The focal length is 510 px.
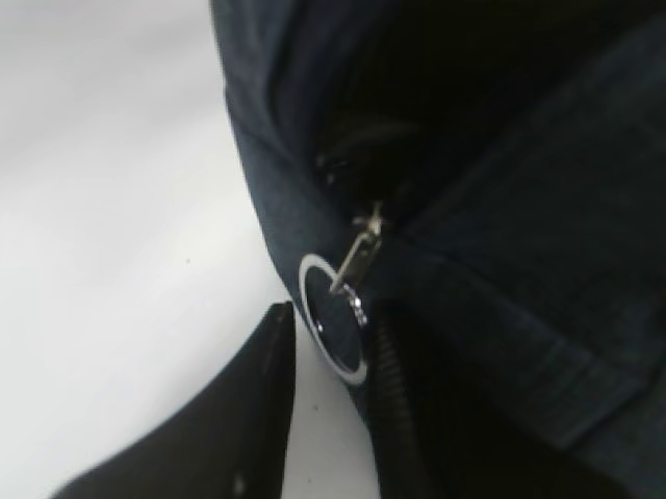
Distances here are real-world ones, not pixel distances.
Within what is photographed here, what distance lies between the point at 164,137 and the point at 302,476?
0.15 meters

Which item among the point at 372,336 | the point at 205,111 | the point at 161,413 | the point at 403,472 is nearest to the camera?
the point at 403,472

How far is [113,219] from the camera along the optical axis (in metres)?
0.20

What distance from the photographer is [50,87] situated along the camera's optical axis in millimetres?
242

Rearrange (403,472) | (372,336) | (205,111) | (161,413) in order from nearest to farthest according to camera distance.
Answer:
1. (403,472)
2. (372,336)
3. (161,413)
4. (205,111)

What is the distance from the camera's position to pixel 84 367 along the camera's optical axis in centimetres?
17.2

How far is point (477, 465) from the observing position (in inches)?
2.40

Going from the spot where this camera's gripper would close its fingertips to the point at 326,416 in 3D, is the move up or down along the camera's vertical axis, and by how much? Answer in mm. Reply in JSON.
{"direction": "down", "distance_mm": 35}

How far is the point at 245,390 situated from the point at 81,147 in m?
0.18

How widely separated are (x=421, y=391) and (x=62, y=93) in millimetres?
232

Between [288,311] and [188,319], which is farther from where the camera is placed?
[188,319]

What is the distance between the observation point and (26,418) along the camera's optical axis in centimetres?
16.2

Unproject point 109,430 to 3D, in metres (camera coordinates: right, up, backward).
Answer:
(-0.071, -0.063, -0.161)

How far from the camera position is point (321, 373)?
17.3 centimetres

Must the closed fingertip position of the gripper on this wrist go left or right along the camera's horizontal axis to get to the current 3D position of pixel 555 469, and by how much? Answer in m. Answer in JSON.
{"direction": "right", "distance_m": 0.027}

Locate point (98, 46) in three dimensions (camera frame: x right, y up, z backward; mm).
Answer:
(-120, 93, -261)

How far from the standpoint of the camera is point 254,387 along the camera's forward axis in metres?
0.08

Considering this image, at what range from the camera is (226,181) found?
8.65 inches

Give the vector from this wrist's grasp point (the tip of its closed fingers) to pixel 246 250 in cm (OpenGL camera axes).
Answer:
(-3.4, 1.8, -8.0)

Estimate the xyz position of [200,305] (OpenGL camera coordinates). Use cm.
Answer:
(-4.9, -2.7, -18.7)

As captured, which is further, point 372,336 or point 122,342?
point 122,342

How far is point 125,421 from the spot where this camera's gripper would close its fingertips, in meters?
0.09

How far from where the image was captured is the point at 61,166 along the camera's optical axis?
218 mm

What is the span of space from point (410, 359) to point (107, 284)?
0.14m

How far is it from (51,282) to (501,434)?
17.3 centimetres

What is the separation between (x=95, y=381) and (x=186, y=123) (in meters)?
0.12

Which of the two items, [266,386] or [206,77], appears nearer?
[266,386]
